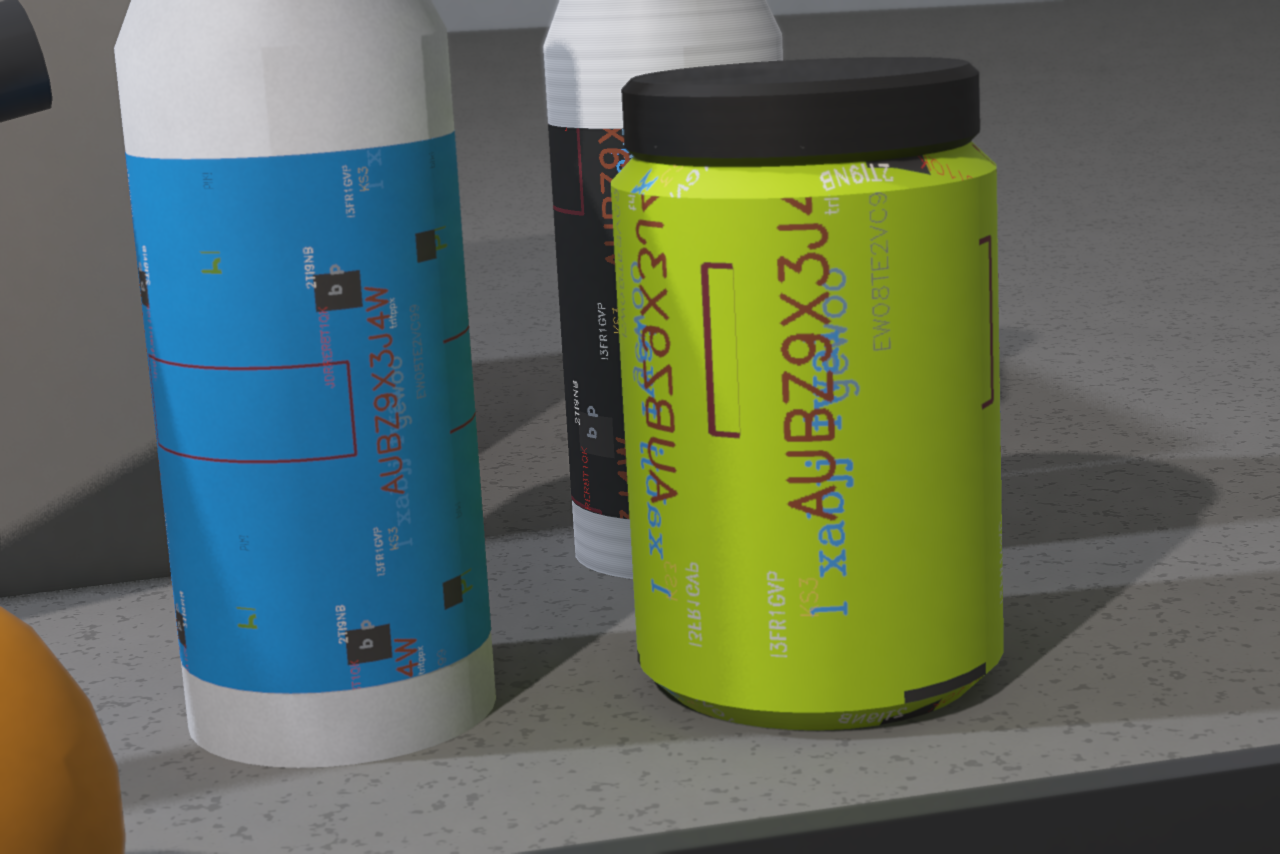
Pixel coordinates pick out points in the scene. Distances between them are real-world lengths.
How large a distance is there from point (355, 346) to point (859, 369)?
9.2cm

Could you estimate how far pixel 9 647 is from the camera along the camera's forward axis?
0.27 meters

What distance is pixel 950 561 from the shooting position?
39.8 cm

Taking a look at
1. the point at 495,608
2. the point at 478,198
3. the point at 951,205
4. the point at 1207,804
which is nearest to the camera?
the point at 1207,804

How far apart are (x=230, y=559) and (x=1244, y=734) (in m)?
0.19

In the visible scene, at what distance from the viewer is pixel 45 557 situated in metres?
0.52

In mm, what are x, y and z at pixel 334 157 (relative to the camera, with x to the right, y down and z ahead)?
(-55, -48, 375)

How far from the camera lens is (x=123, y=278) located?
510mm

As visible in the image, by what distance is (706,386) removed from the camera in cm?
38.9

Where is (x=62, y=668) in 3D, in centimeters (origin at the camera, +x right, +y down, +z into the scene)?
(-7.8, 3.2, 28.2)

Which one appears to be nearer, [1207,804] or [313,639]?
[1207,804]

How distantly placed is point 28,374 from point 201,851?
183 millimetres

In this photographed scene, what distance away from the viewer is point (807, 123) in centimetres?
37.4

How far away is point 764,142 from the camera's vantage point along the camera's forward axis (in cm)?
37.6

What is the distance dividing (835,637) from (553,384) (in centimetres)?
34.9

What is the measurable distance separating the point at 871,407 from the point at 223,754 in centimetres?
14.2

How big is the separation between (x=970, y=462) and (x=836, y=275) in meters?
0.05

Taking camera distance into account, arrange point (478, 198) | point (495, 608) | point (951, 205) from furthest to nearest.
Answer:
point (478, 198), point (495, 608), point (951, 205)

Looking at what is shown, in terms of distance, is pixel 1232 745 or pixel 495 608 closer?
pixel 1232 745

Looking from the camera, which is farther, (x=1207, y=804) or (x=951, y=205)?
(x=951, y=205)

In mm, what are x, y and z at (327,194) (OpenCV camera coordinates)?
(-56, -42, 376)

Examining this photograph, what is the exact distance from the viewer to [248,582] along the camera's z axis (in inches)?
15.46

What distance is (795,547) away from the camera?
0.39 meters
